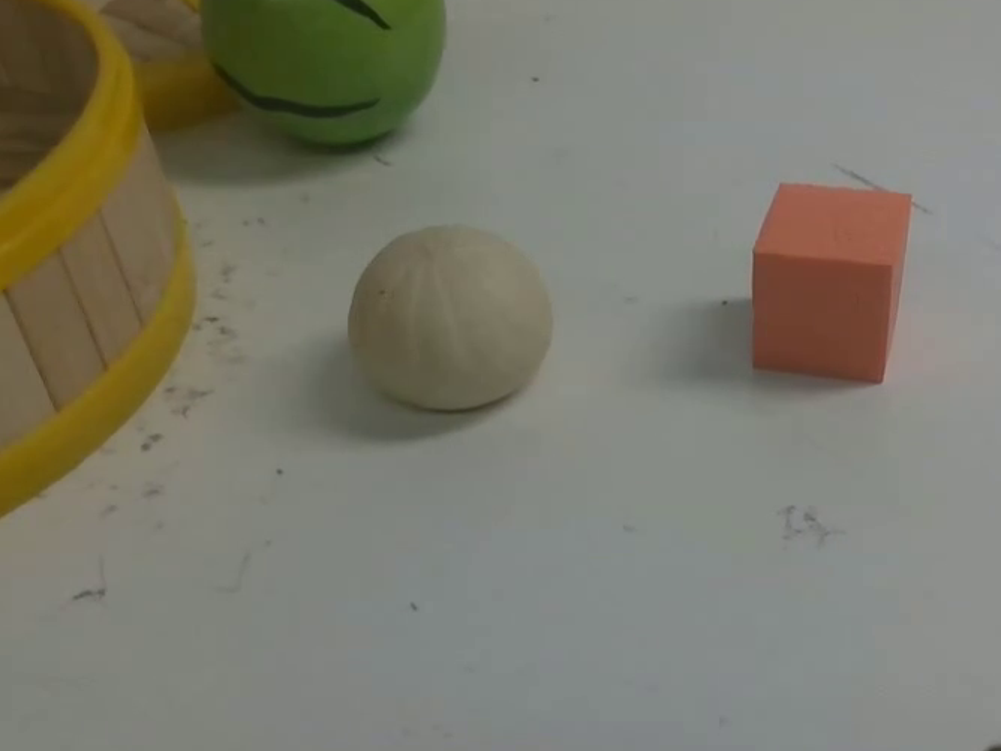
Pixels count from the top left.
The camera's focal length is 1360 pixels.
lens-to-orange-red block distance: 13 in
breadth of the beige bun: 2 in
